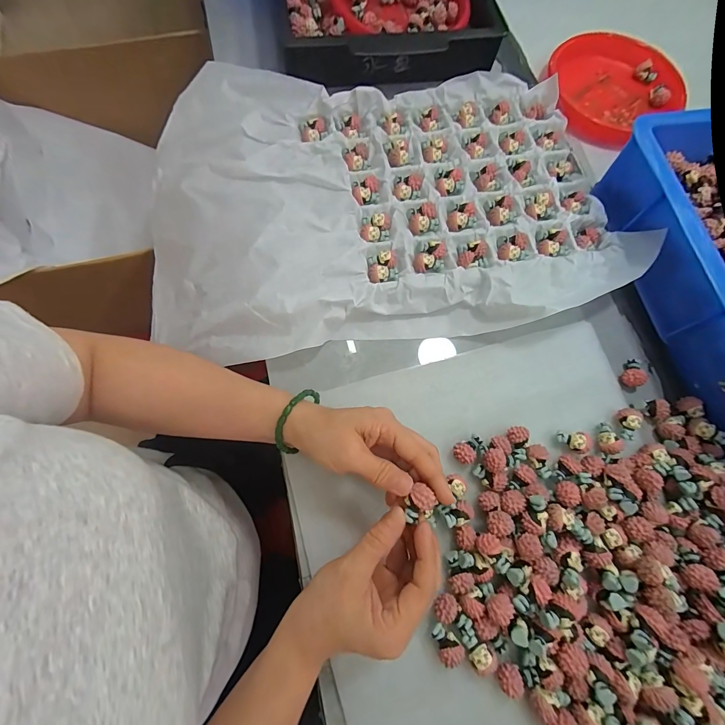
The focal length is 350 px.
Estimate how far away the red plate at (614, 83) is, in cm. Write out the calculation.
Edge pixels: (567, 130), (673, 63)
Physical size ~ 16.5 cm
Size in pixels = sqrt((673 - 567)**2 + (130 - 63)**2) = 125 px
Depth = focal length * physical size / size in pixels = 350 * 16.5 / 125 = 46.2 cm
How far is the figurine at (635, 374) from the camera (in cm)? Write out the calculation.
Edge pixels: (633, 359), (633, 390)
Physical size ~ 3.1 cm
Size in pixels = 390 - 359 = 31 px
Depth = focal length * physical size / size in pixels = 350 * 3.1 / 31 = 35.0 cm
